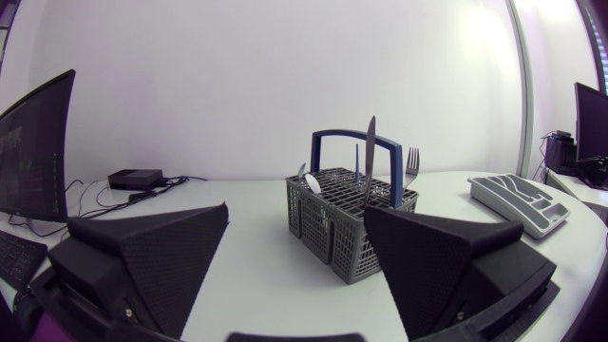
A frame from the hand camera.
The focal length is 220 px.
* **the pale spoon at (313, 183) z-depth:** 13.8 inches
* **pixel (333, 45) distance to camera:** 28.2 inches
* **pixel (216, 125) depth (from camera):** 30.2 inches
* **depth to pixel (362, 128):** 30.9 inches
* **more remote of pixel (294, 185) and pixel (130, 103):** Pixel (130, 103)
* **pixel (352, 105) observed depth:** 30.1 inches
* **pixel (118, 90) depth:** 28.2 inches
